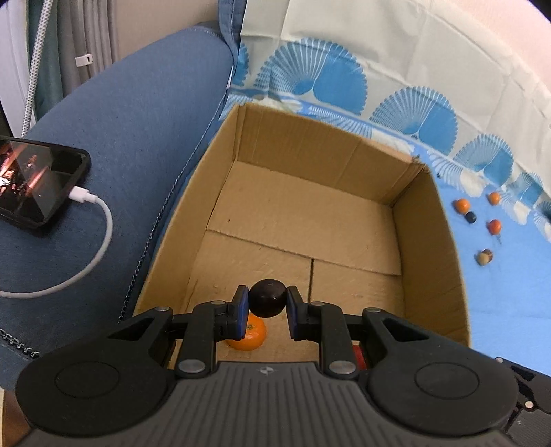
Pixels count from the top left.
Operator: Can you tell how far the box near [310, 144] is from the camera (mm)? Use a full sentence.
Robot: From the viewpoint of this photo, the box near [310, 144] is 327 mm away.
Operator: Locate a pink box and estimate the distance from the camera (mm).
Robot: I can't tell, because I don't see any pink box.
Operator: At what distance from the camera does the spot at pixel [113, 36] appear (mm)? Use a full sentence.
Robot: Along the camera's viewing axis, the spot at pixel [113, 36] is 545 mm out.
